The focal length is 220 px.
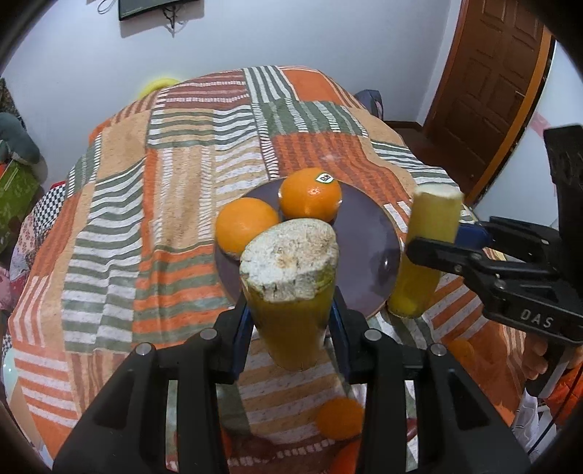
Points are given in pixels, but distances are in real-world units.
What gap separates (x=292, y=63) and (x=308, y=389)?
4.522 ft

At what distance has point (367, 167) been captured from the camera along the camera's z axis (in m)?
0.33

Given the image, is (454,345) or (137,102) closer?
(454,345)

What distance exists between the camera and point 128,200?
10.41 inches

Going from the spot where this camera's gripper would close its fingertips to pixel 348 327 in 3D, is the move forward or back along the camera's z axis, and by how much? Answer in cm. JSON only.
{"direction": "back", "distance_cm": 4.8}

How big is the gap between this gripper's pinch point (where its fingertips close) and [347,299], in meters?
0.09

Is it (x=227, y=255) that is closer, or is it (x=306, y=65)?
(x=227, y=255)

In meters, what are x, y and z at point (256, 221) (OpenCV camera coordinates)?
(-0.032, -0.012, 0.196)

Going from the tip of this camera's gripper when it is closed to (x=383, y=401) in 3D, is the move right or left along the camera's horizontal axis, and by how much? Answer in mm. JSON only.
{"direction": "right", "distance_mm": 25}

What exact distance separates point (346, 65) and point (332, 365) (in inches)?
60.73

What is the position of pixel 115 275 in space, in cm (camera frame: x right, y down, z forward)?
(-19.8, 4.5, 19.1)

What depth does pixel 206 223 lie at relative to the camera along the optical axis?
0.25 metres

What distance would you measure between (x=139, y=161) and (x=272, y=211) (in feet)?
0.82

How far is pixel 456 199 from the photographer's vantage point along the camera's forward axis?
0.356ft

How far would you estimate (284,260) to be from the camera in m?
0.09

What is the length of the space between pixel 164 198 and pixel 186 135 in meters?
0.13

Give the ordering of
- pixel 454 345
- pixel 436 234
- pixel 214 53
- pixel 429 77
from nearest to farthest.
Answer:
pixel 436 234, pixel 454 345, pixel 214 53, pixel 429 77

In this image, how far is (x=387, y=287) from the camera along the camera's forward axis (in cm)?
19.6

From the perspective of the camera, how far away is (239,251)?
0.19 metres

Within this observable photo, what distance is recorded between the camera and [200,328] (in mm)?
176

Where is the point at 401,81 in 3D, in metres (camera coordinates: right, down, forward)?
(0.863, -1.215, 1.313)

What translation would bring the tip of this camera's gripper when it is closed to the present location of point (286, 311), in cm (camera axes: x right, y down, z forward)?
(-0.2, -0.7, -5.1)

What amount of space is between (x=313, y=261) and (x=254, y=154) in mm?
274

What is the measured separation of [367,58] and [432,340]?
1.60 metres

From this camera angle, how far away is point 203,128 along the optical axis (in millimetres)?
336

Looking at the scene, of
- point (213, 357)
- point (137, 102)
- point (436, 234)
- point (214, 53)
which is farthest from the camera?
point (214, 53)

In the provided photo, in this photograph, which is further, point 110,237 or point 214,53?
point 214,53
